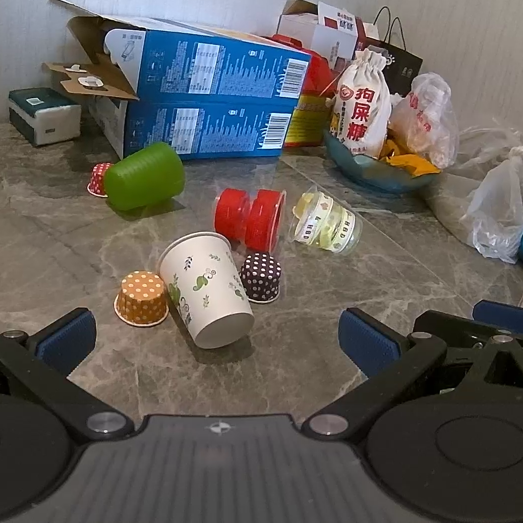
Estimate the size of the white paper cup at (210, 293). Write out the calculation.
Actual size ≈ 9.8 cm
Edges: (183, 237), (234, 341)
Size in the image = √((234 - 183)² + (341 - 237)²) = 116 px
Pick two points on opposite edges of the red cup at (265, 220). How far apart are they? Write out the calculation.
Actual size ≈ 3.4 cm
Edges: (248, 217), (279, 223)
Size in the image = √((279 - 248)² + (223 - 217)²) = 32 px
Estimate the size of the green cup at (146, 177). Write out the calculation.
Actual size ≈ 9.9 cm
Edges: (107, 195), (181, 162)
Size in the image = √((181 - 107)² + (195 - 162)²) = 81 px
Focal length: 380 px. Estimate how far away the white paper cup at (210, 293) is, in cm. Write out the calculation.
Depth = focal length × actual size / size in the image = 380 × 9.8 / 116 = 32.1 cm
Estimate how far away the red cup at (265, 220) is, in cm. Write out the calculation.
Depth = focal length × actual size / size in the image = 380 × 3.4 / 32 = 40.4 cm
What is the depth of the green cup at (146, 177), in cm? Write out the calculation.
Depth = focal length × actual size / size in the image = 380 × 9.9 / 81 = 46.4 cm
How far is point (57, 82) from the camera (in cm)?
64.2
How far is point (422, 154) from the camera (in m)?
0.616
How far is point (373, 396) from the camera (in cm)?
6.6
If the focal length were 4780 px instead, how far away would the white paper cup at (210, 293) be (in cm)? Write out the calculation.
Depth = focal length × actual size / size in the image = 4780 × 9.8 / 116 = 403.8 cm
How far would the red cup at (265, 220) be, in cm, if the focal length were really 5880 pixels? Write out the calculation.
Depth = focal length × actual size / size in the image = 5880 × 3.4 / 32 = 624.8 cm
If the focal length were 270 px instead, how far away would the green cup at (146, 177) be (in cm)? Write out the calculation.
Depth = focal length × actual size / size in the image = 270 × 9.9 / 81 = 33.0 cm
